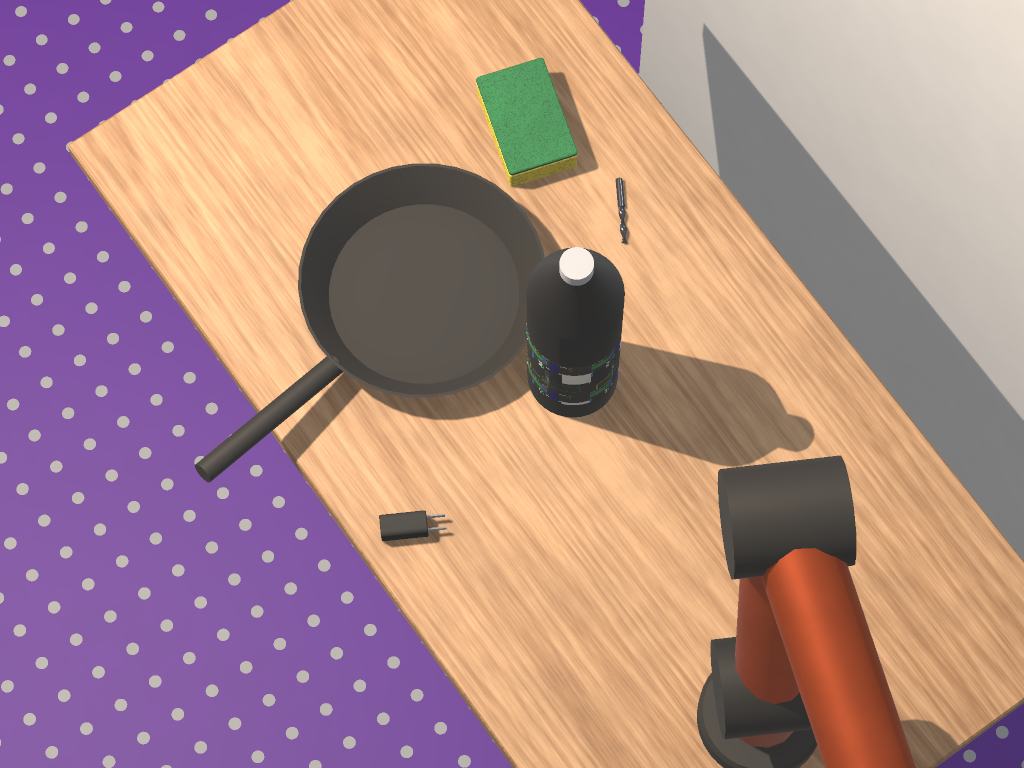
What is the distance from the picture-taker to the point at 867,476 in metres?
2.851

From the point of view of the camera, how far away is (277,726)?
3.665m

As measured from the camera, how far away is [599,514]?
2842 millimetres

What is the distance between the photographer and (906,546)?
2830 millimetres

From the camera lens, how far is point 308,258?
2.882 metres

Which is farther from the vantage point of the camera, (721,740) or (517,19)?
(517,19)

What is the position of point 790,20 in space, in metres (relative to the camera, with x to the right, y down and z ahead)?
(0.304, -0.397, 3.256)

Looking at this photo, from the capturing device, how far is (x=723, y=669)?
2.591 meters

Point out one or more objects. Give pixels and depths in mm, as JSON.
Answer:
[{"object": "sponge", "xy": [526, 122], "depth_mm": 2926}, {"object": "pan", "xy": [407, 291], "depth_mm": 2908}]

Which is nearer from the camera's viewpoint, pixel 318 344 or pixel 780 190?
pixel 318 344

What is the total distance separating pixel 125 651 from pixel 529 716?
3.408ft

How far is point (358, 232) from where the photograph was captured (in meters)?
2.927

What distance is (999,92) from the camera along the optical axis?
2.860 metres

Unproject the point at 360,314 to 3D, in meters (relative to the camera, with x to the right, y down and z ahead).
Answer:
(-0.147, -0.068, 2.901)

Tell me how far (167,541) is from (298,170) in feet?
2.995

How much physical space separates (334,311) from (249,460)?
89.8 cm

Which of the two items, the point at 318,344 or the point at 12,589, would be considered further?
the point at 12,589

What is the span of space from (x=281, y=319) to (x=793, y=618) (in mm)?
756
